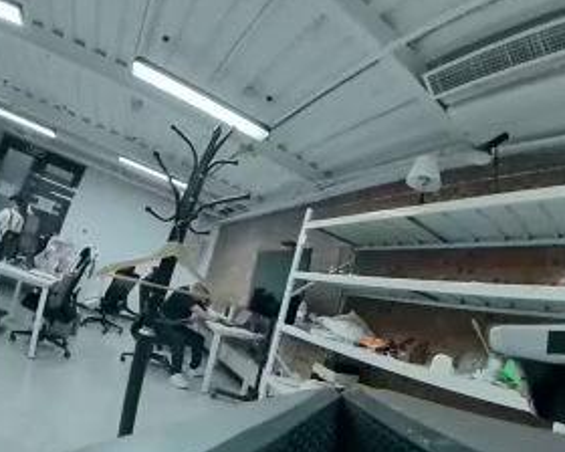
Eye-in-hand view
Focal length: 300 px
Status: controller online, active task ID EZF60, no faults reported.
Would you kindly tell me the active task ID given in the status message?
The active task ID is EZF60.
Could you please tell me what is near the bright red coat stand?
The coat stand is actually black, and a light-coloured clothes hanger is hanging on it.
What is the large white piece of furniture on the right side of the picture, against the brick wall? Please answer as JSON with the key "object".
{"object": "shelving unit"}
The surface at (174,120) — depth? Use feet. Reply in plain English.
12.0 feet.
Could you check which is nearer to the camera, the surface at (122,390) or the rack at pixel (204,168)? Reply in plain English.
The nearer one is the rack at pixel (204,168).
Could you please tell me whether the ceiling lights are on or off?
They are on.
